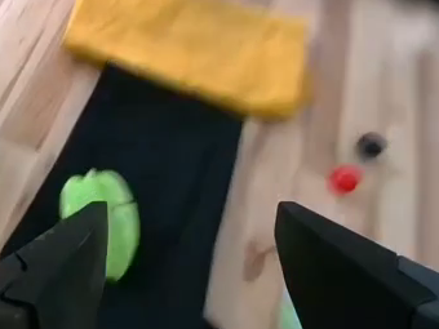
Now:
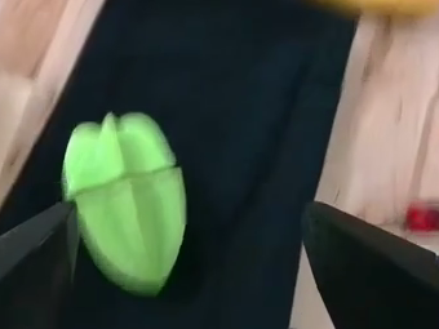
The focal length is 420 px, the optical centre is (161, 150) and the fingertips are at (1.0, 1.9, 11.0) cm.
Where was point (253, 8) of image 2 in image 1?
[181, 110]
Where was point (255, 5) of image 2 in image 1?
[181, 109]
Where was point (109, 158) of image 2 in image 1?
[92, 194]
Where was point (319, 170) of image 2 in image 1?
[223, 209]
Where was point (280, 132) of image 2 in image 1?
[198, 184]
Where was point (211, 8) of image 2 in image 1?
[154, 110]
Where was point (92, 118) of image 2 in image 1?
[80, 172]
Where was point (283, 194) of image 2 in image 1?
[203, 220]
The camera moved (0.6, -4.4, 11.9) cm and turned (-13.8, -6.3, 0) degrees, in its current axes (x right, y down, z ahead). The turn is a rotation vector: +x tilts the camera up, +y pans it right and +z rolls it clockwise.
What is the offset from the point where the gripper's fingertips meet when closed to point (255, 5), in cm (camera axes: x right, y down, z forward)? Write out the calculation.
Same point in image 1: (181, 109)
Lens distortion: small
With the camera's turn undone = (181, 109) rotated by (13.8, 6.3, 0) degrees = (230, 1)
Parallax in x = 230 − 255 = -25 px
Pixels from centre = 230 − 161 = 69 px
Depth = (focal length × move right − pixels from centre × move ahead) ÷ parallax = (420 × 0.6 − 69 × 11.9) ÷ (-25) = (252 − 821.1) ÷ (-25) = -569.1 ÷ (-25) = 22.8 cm
Right of the camera = (x − centre x) × depth ÷ focal length = (255 − 161) × 22.8 ÷ 420 = 5.1 cm
Down from the camera = (y − centre y) × depth ÷ focal length = (5 − 150) × 22.8 ÷ 420 = -7.9 cm
Offset = (right, down, depth) − fingertips = (5.1, -7.9, 22.8) − (1.0, 1.9, 11.0) = (4.1, -9.8, 11.8) cm
Would closing now pinch that exact spot? no
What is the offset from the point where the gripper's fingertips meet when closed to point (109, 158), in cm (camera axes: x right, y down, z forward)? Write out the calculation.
Same point in image 1: (92, 194)
Lens distortion: small
With the camera's turn undone = (92, 194) rotated by (13.8, 6.3, 0) degrees = (139, 92)
Parallax in y = 92 − 158 = -66 px
Pixels from centre = 92 − 150 = -58 px
Depth = (focal length × move down − pixels from centre × move ahead) ÷ parallax = (420 × (-4.4) − (-58) × 11.9) ÷ (-66) = (-1848 − (-690.2)) ÷ (-66) = -1157.8 ÷ (-66) = 17.5 cm
Right of the camera = (x − centre x) × depth ÷ focal length = (109 − 161) × 17.5 ÷ 420 = -2.2 cm
Down from the camera = (y − centre y) × depth ÷ focal length = (158 − 150) × 17.5 ÷ 420 = 0.3 cm
Offset = (right, down, depth) − fingertips = (-2.2, 0.3, 17.5) − (1.0, 1.9, 11.0) = (-3.2, -1.6, 6.5) cm
Would closing now pinch that exact spot? no
